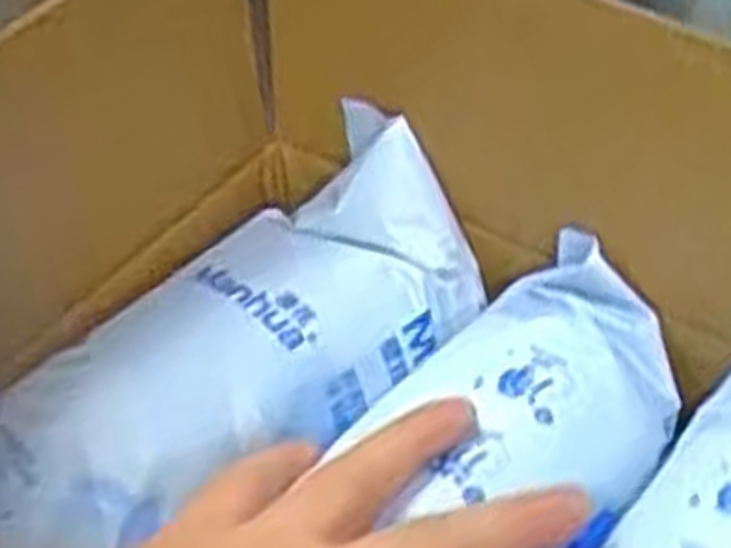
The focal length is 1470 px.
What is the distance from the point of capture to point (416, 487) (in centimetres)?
36.8

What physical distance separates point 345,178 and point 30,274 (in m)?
0.131

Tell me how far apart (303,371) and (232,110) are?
9.5cm

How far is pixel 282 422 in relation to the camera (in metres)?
0.416

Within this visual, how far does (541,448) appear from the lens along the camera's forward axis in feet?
1.278

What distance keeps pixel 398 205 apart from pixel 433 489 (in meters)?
0.110

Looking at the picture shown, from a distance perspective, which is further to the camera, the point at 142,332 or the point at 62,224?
the point at 62,224

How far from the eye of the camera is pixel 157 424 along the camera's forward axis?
39.9 cm

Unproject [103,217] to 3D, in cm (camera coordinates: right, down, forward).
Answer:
(-8.8, -1.9, 50.2)

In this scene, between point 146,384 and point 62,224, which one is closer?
point 146,384

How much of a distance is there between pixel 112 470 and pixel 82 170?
0.122 m

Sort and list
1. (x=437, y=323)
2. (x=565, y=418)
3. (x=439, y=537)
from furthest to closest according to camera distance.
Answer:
1. (x=437, y=323)
2. (x=565, y=418)
3. (x=439, y=537)

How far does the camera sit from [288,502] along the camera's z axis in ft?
1.176

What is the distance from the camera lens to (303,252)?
1.512 feet

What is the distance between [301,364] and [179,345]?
35 millimetres

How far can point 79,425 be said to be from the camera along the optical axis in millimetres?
392

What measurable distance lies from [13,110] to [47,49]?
36mm

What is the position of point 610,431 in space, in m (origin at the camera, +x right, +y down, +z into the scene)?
(0.067, 0.043, 0.403)

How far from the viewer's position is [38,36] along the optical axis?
397 millimetres

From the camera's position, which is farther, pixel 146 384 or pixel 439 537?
pixel 146 384

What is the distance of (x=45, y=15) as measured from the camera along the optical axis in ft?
1.277

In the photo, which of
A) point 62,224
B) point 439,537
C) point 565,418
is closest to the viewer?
point 439,537

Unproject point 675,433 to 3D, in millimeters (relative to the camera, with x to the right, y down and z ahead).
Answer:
(88, 45, 416)
